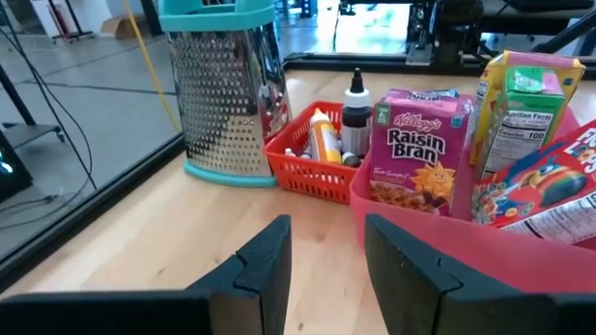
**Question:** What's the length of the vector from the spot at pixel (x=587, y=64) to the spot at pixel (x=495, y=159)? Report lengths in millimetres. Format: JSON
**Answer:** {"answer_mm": 533}

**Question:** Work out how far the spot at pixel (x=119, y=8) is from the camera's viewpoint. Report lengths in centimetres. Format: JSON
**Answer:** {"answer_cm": 518.0}

